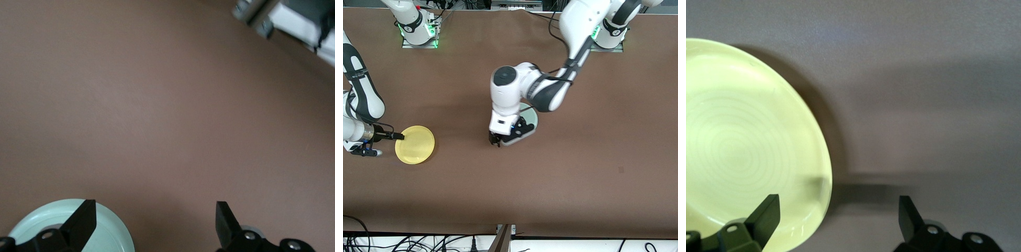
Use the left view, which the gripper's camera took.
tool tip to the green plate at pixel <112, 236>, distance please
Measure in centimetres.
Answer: 15.6 centimetres
